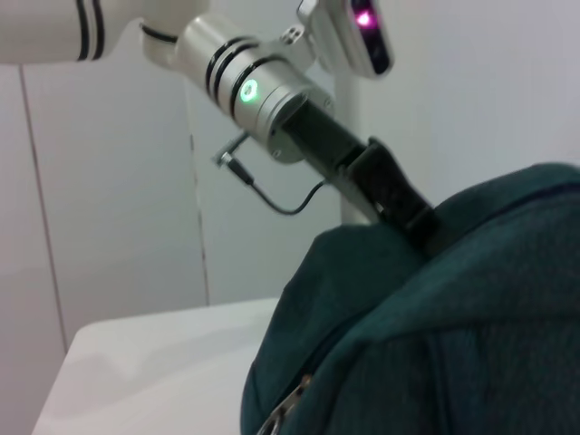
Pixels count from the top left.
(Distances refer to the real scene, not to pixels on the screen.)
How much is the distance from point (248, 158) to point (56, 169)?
approximately 48 centimetres
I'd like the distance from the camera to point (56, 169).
approximately 136 centimetres
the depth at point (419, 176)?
approximately 97 centimetres
